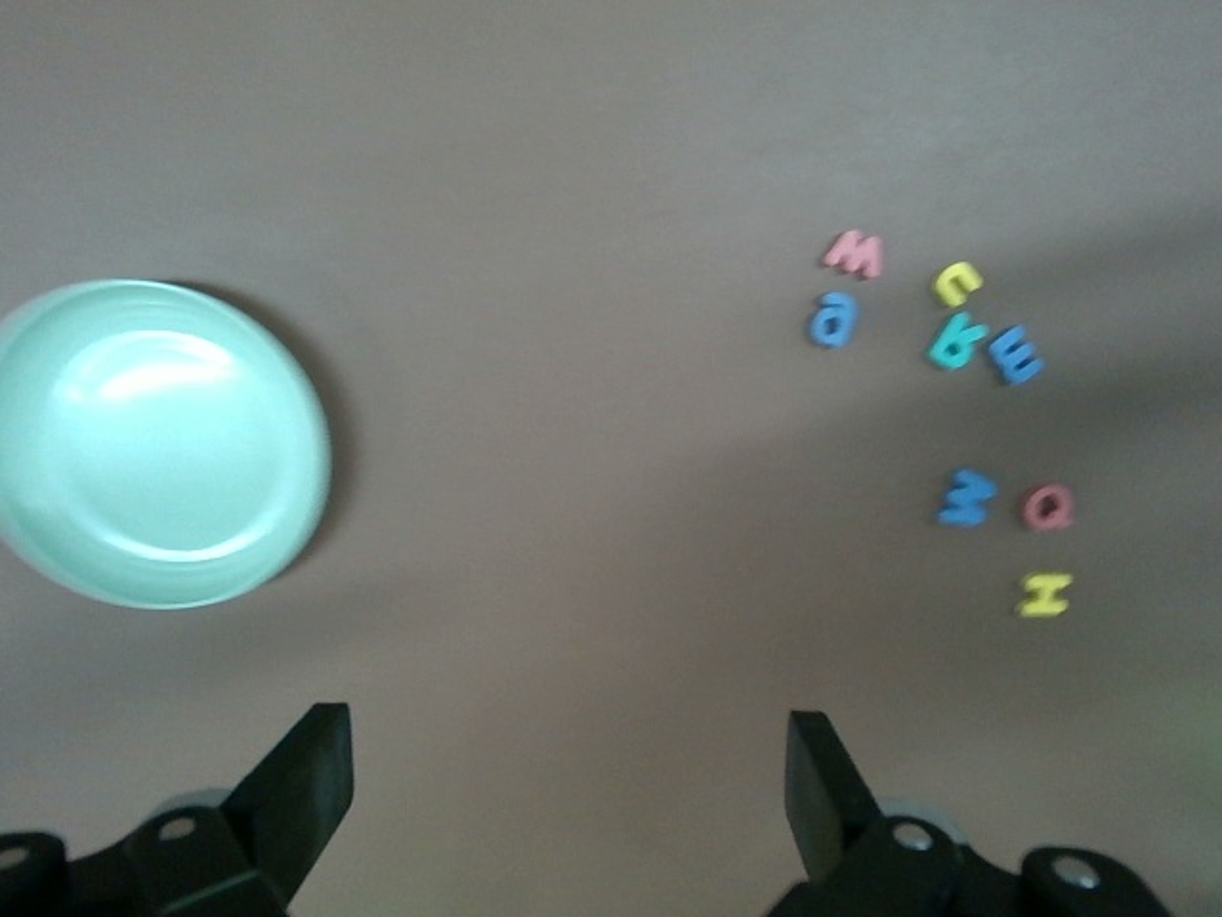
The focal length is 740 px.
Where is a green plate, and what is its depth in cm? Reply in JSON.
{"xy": [167, 449], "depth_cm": 45.7}
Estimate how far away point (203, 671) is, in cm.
49.8
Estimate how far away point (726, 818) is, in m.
0.567
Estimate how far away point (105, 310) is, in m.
0.430
